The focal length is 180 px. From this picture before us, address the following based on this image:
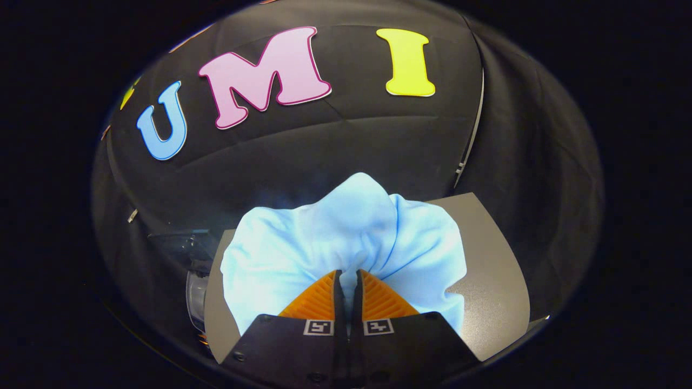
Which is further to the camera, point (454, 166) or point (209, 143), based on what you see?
point (454, 166)

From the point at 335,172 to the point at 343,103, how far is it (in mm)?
248

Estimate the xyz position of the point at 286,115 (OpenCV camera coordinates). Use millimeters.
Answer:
(-171, -265, 397)

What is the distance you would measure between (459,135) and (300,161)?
54.6 centimetres

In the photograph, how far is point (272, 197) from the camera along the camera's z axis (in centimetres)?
60.1

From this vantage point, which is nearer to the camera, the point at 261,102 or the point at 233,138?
the point at 261,102

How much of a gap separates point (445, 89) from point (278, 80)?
46.7cm

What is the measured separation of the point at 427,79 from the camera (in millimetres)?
343

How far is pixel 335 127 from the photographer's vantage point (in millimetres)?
445

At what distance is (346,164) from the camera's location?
54.1 cm

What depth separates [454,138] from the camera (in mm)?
498

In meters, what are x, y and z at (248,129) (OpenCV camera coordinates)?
(-0.292, -0.235, 0.403)

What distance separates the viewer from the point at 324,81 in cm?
34.0

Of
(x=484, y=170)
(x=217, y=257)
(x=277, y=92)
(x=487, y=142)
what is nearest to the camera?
(x=217, y=257)

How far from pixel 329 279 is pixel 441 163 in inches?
24.25

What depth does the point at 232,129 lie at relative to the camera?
38.9 cm

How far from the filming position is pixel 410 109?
42.0 cm
